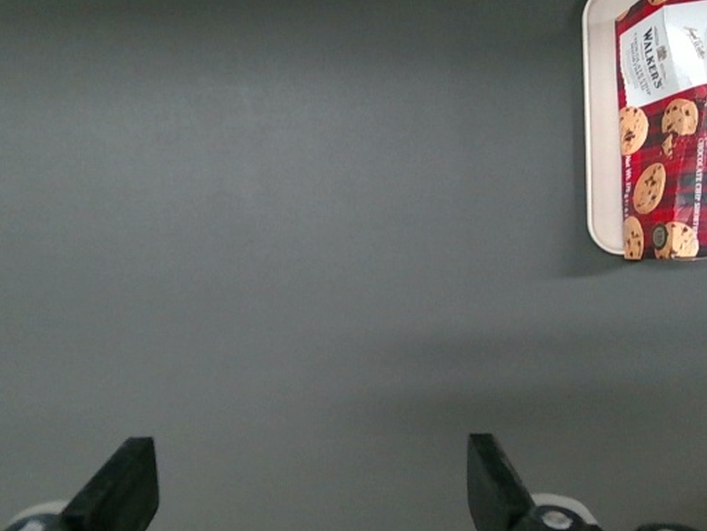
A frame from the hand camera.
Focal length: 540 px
What distance is there between the tray located at column 601, row 135 and the red cookie box located at column 666, row 122? (Unit: centimetres) 6.7 cm
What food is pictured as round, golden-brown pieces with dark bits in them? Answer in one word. Cookies
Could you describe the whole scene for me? A mostly bare, plain grey surface fills the view. In the upper right corner, a red plaid Walkers package with pictures of cookies sits in a cream-coloured tray, partly cut off by the edge of the photo. Two black gripper fingers reach in from the bottom, spread apart.
Can you tell me whether the red cookie box located at column 666, row 122 or the spot at pixel column 534, row 384 is closer to the camera? The red cookie box located at column 666, row 122
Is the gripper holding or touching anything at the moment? No, the gripper's jaws are open and empty.
How far does the camera sit from the tray located at column 601, row 135? (Unit: centimetres) 53.9 cm
Which is at a greater distance from the camera, the spot at pixel column 117, row 475 or the spot at pixel column 706, row 211? The spot at pixel column 706, row 211
